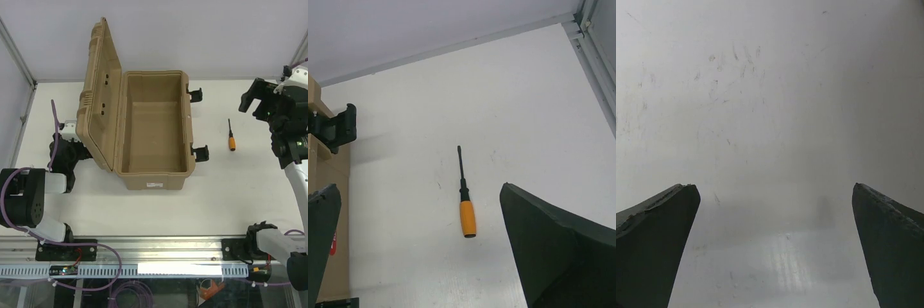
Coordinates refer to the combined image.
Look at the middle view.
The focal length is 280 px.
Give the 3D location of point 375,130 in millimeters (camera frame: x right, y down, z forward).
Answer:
(-173, -48, 530)

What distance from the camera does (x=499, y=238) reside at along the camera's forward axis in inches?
16.83

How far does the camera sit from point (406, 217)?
455 millimetres

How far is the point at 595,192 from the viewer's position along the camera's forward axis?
44.3cm

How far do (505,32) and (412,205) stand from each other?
404mm

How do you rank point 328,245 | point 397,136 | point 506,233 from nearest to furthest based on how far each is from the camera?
point 328,245, point 506,233, point 397,136

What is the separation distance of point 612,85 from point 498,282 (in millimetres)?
396

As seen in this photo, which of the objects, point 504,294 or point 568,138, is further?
point 568,138

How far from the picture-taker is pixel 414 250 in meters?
0.43

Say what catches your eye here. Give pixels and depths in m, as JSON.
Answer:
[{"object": "desk", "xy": [536, 96], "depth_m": 0.520}, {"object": "screwdriver", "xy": [464, 192], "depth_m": 0.452}, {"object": "black latch", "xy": [334, 125], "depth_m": 0.391}]

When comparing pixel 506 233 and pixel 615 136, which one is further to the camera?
pixel 615 136

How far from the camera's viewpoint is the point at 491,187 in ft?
1.51

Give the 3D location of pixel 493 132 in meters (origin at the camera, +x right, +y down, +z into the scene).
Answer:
(0.053, -0.038, 0.501)

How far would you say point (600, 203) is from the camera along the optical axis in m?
0.43

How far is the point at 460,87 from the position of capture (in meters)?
0.55

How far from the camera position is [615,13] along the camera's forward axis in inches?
19.88

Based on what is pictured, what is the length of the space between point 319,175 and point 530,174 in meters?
0.33

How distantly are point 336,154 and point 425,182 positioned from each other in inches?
6.33
